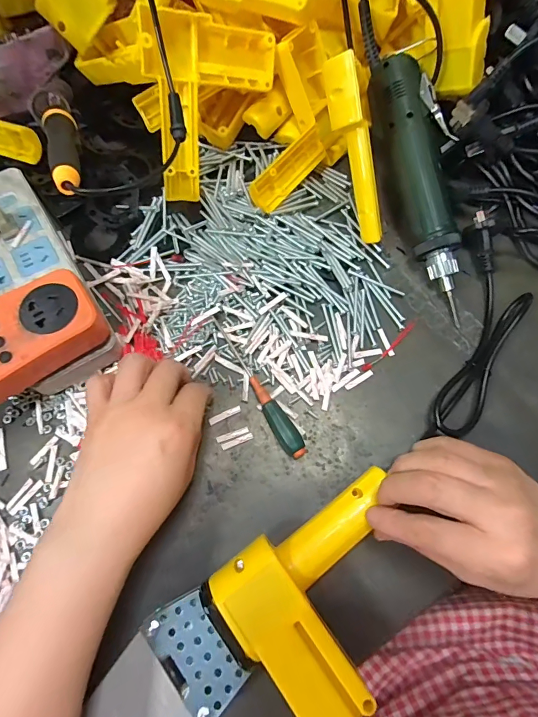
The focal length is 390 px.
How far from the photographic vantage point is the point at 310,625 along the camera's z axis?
0.245 metres

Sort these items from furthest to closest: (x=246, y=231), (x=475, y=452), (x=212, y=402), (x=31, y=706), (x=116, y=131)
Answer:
1. (x=116, y=131)
2. (x=246, y=231)
3. (x=212, y=402)
4. (x=475, y=452)
5. (x=31, y=706)

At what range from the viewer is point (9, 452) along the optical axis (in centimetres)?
32.8

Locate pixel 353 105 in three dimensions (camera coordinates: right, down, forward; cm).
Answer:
(6.7, -20.1, 31.0)

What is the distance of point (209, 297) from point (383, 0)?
12.70 inches

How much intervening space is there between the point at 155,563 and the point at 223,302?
222mm

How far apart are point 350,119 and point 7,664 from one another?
417 mm

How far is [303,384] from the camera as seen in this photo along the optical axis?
0.340 meters

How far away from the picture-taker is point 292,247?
374mm

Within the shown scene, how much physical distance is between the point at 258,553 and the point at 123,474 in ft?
0.345

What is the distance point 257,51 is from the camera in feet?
1.183

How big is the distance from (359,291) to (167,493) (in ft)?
0.794

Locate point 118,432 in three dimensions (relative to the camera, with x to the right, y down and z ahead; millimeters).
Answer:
(-99, 48, 256)

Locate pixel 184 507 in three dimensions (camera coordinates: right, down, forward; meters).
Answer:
(-0.068, 0.120, 0.313)

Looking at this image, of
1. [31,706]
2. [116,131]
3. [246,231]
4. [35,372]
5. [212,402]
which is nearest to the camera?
[31,706]

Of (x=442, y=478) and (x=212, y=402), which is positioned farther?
(x=212, y=402)

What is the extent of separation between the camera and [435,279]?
369 millimetres

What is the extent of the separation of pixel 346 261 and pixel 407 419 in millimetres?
155

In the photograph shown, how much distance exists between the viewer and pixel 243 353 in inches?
13.71

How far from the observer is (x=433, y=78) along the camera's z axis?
358mm

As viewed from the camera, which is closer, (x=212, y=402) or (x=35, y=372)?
(x=35, y=372)

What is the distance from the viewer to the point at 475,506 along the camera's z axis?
22.2 cm

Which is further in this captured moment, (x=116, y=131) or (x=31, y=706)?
(x=116, y=131)
